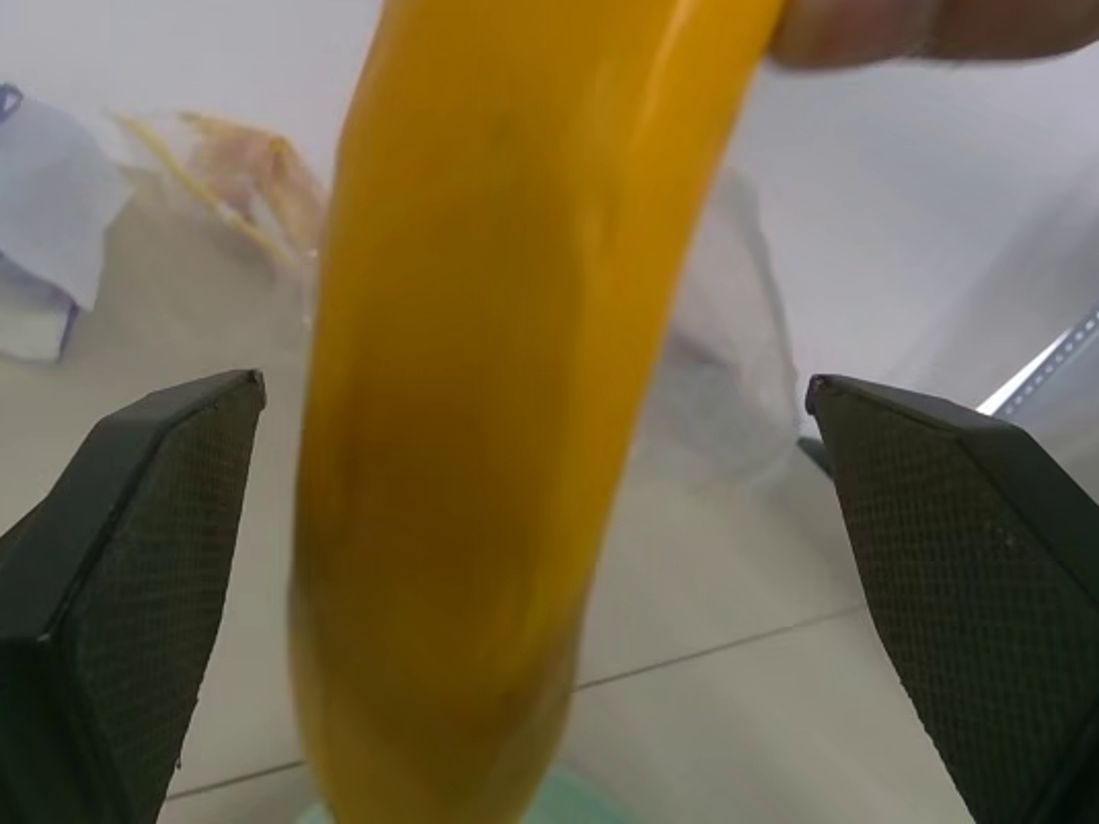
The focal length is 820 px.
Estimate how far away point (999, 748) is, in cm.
6.8
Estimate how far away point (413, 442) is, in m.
0.073
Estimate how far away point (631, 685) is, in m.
0.376
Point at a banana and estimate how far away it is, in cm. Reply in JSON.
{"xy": [524, 333], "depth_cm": 6.6}
